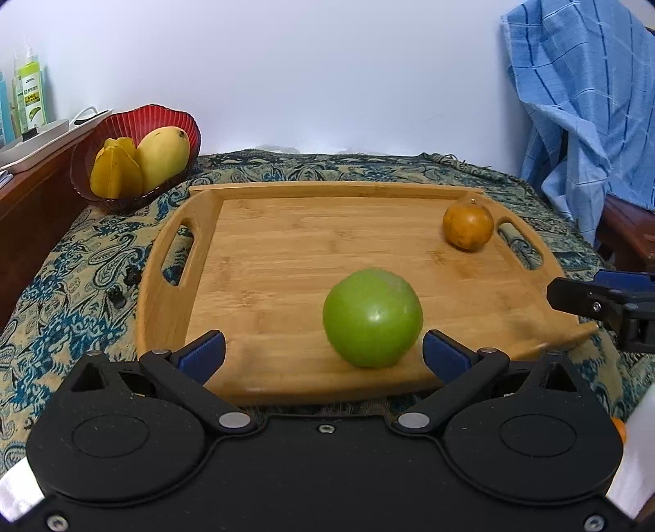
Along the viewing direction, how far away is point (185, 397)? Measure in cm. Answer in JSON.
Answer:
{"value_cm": 6.7}
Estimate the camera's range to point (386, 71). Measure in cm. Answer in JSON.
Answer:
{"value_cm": 54.0}
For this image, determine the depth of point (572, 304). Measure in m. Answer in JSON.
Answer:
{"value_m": 0.131}
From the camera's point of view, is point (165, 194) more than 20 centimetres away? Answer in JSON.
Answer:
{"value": true}
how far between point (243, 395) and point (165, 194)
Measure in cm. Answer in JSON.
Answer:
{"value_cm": 29.7}
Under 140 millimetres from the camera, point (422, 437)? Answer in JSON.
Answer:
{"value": true}
